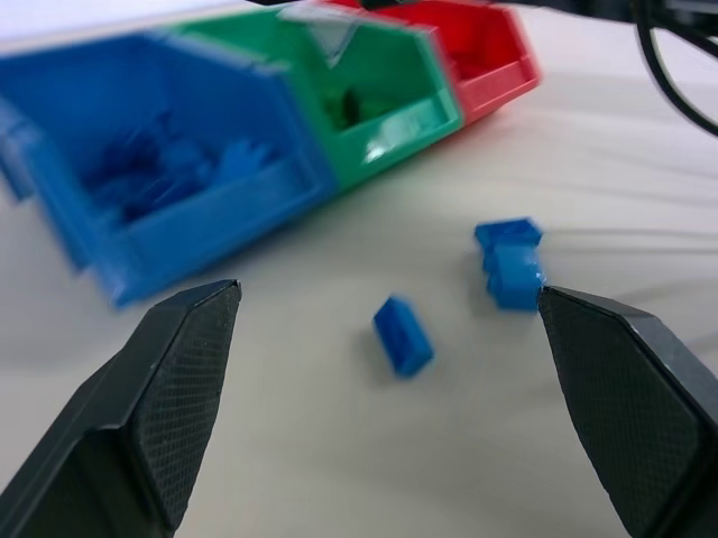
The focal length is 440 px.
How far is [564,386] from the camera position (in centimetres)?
9.0

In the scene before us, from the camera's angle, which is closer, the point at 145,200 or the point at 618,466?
the point at 618,466

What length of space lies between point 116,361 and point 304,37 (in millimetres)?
345

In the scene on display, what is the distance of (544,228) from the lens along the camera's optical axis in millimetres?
249

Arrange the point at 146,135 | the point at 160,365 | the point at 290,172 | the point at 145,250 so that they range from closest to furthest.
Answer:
the point at 160,365
the point at 145,250
the point at 290,172
the point at 146,135

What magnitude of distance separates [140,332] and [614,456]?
0.079m

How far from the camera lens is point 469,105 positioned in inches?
12.37

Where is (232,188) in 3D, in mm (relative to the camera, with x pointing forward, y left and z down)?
(209, 59, -39)

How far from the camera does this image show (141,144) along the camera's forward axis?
0.922 feet

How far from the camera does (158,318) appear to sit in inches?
2.87

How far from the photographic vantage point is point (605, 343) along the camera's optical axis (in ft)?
0.249

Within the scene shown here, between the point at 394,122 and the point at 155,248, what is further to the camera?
the point at 394,122

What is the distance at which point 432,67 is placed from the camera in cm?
30.2

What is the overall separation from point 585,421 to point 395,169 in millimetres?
244

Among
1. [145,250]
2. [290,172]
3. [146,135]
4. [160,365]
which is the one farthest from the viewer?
[146,135]

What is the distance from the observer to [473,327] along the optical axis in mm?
191

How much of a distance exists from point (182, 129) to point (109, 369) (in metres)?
0.271

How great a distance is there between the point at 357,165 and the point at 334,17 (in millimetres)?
165

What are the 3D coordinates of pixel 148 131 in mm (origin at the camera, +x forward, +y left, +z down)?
(283, 135, -90)

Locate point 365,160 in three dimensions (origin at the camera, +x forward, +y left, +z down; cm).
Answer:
(25.4, -0.4, -6.3)

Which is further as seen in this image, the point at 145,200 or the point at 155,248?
the point at 145,200

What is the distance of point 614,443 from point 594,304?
0.079ft

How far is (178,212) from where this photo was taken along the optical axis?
7.61 inches
